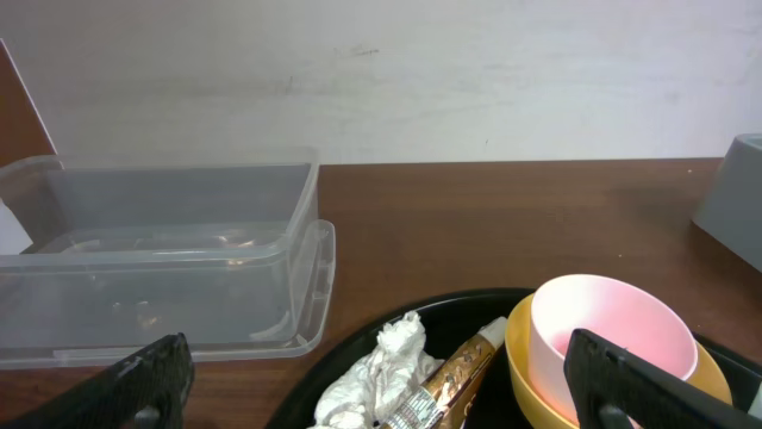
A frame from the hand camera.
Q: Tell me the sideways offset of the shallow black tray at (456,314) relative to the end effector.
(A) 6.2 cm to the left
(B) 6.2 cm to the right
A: (B) 6.2 cm to the right
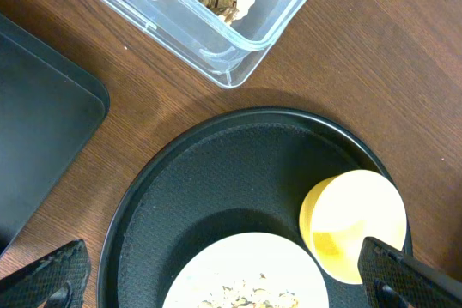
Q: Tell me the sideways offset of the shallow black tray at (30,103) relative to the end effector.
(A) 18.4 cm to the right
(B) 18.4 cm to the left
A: (B) 18.4 cm to the left
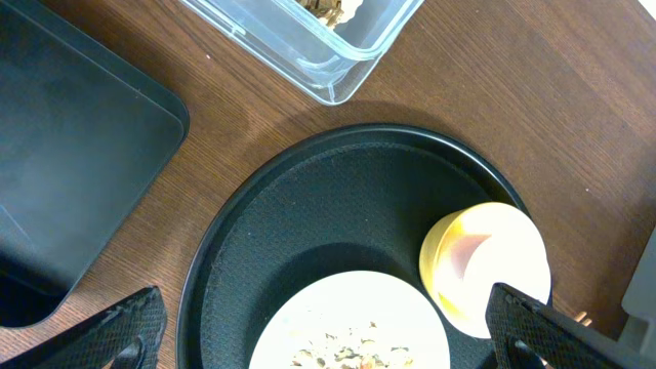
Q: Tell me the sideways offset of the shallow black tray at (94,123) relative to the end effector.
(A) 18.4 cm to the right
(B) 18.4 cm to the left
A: (B) 18.4 cm to the left
